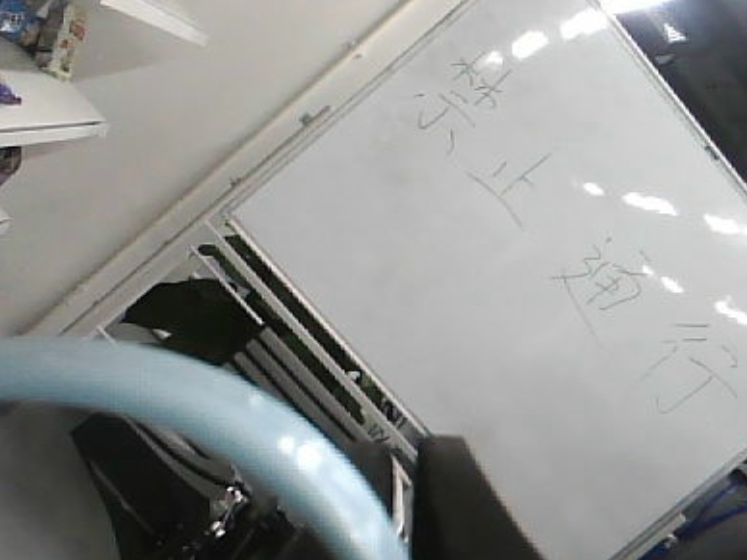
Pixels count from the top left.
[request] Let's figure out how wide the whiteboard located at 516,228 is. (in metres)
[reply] 1.15
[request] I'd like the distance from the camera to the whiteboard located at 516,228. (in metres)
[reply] 1.98
